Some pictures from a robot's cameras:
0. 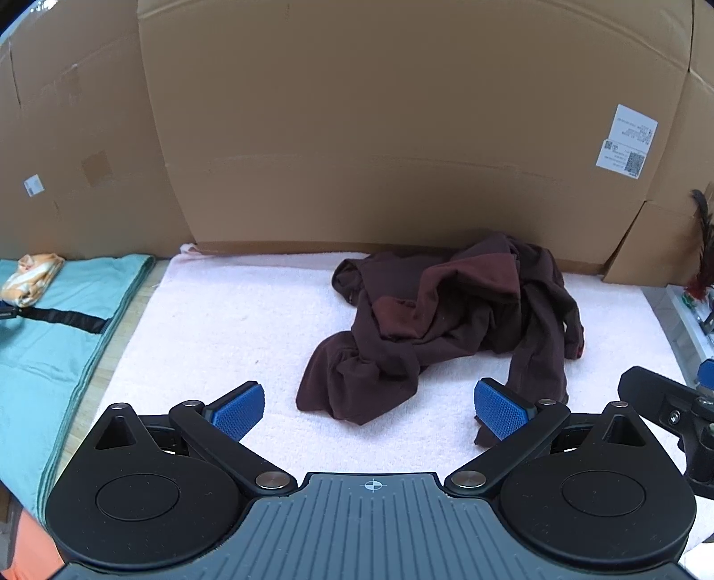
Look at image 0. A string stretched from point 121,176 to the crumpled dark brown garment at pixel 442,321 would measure 0.523 m.
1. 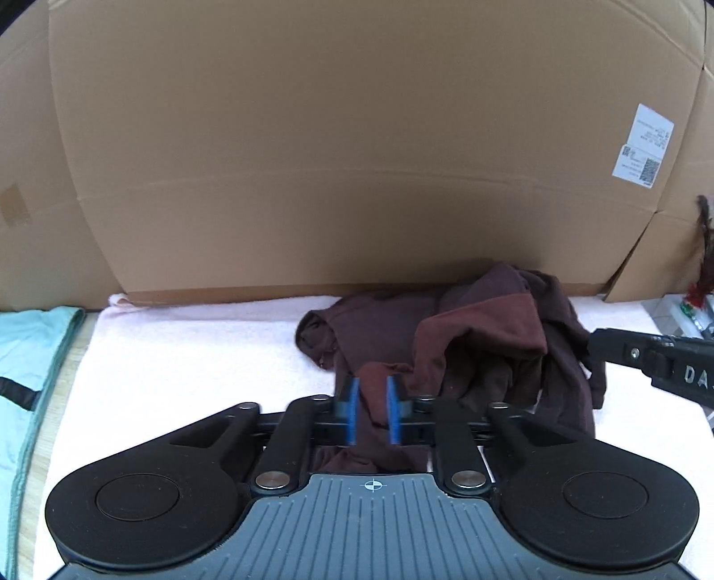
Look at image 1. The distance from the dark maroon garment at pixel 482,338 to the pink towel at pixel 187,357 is 0.299 m.
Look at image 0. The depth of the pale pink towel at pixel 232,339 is 0.386 m.
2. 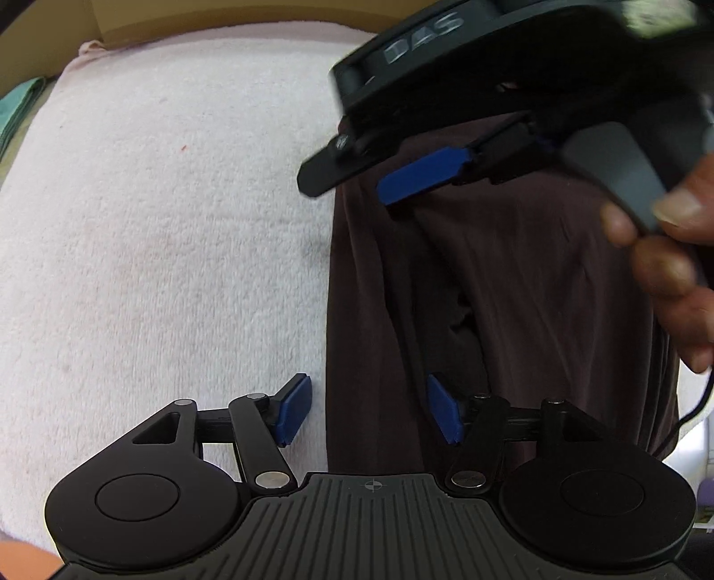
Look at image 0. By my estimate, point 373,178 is 0.379 m from the camera.
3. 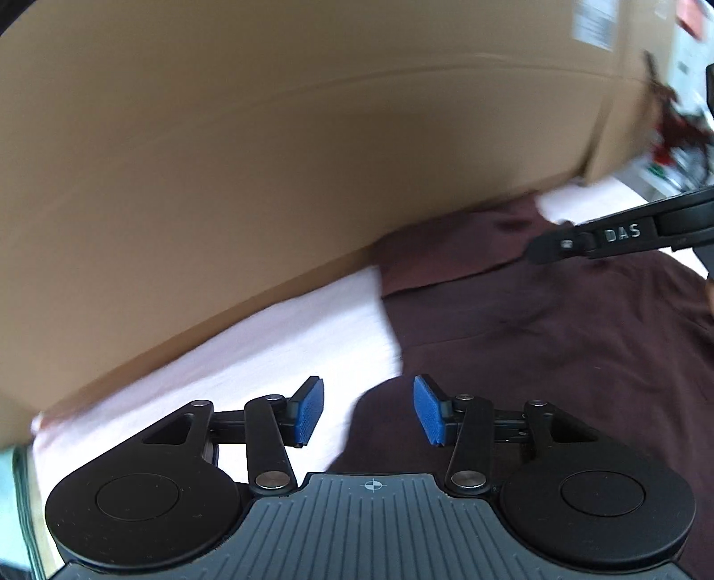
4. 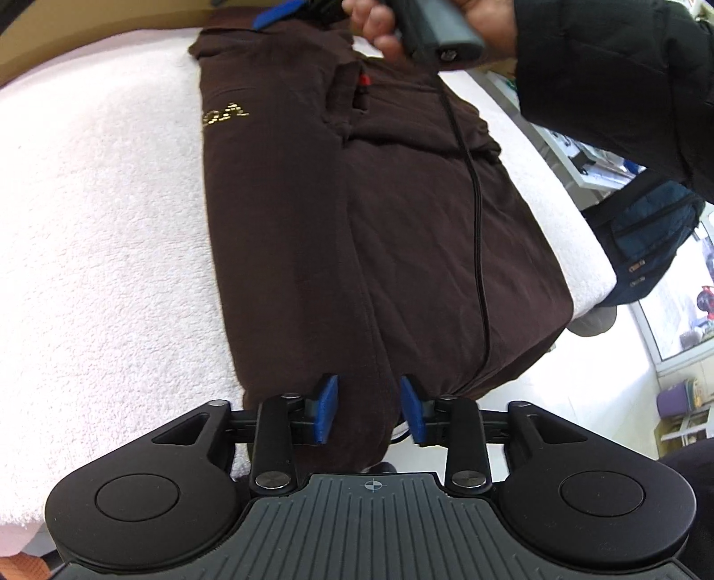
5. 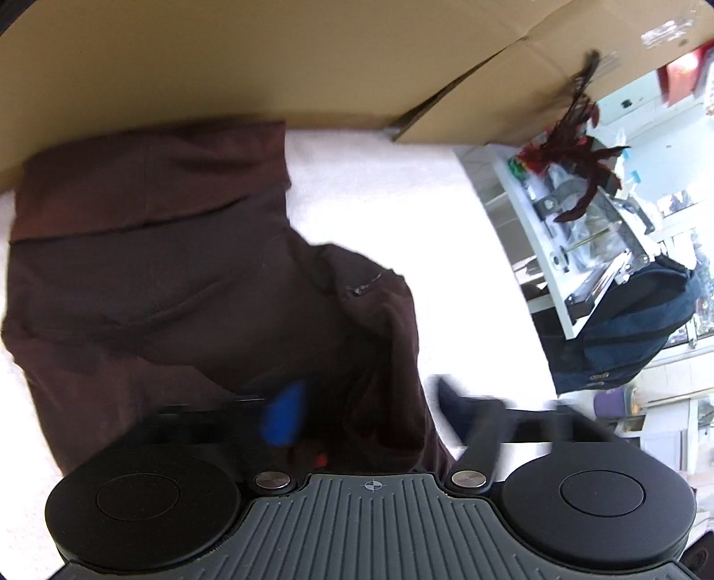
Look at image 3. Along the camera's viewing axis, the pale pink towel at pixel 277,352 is 0.249 m out.
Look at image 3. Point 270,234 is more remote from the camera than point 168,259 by 0.031 m.
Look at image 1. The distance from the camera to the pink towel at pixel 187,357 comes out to 0.324 m.
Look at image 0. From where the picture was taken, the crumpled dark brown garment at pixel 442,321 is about 0.347 m away.
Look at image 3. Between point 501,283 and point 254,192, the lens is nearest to point 254,192.
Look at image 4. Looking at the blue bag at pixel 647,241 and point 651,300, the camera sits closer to the blue bag at pixel 647,241.
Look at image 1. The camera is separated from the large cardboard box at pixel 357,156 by 0.259 m.
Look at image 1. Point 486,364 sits 0.268 m from the camera.
